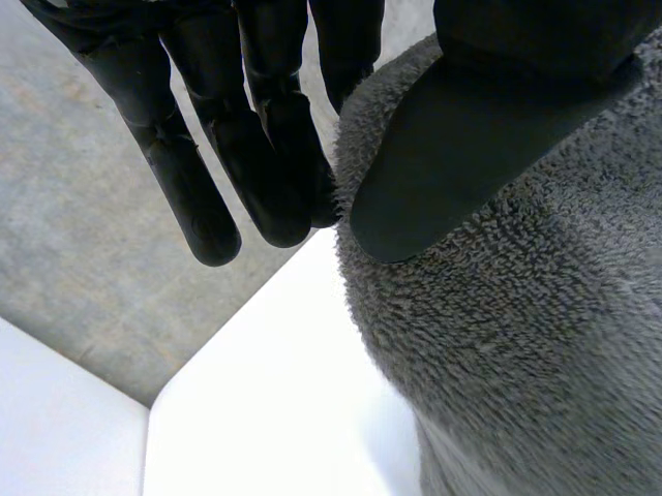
depth order point (178, 353) vs point (63, 192) - farther: point (178, 353)
point (141, 309) distance from viewpoint: 67 cm
point (86, 259) camera range: 62 cm
point (70, 272) depth (from camera): 62 cm
point (141, 309) to point (63, 192) dist: 21 cm
point (239, 370) range from camera: 57 cm
